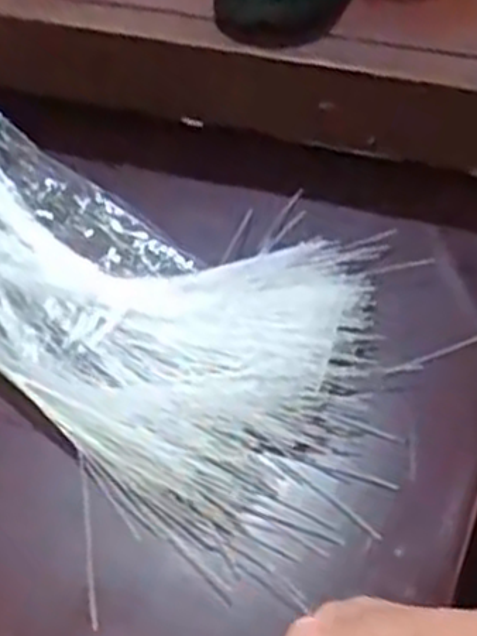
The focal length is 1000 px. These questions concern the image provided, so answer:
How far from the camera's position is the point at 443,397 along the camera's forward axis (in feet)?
1.78

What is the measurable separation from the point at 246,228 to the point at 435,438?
0.690 feet

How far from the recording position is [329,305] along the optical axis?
1.888 ft

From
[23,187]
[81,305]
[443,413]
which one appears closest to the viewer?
[443,413]

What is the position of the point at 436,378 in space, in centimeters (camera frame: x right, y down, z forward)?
(10.9, 3.3, 55.1)

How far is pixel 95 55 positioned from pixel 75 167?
90mm

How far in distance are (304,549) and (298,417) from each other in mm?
76

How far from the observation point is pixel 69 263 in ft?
2.03

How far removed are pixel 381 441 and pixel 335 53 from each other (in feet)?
0.85

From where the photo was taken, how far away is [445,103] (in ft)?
2.08

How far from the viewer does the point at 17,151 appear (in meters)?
0.67

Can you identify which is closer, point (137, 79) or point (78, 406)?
point (78, 406)

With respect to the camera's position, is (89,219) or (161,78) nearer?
(89,219)

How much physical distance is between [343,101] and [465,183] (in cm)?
10.8

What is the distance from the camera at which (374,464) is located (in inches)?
20.23

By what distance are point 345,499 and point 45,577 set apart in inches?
6.21

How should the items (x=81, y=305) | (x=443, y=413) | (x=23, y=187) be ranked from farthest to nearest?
(x=23, y=187) > (x=81, y=305) > (x=443, y=413)

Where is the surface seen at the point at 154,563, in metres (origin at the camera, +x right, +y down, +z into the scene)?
(-0.041, 0.120, 0.488)

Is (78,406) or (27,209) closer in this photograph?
(78,406)

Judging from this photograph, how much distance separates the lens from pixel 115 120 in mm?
766

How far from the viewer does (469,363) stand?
1.818 ft

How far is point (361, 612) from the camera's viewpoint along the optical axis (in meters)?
0.36

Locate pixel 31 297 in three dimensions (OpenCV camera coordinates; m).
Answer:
(-0.123, -0.012, 0.597)
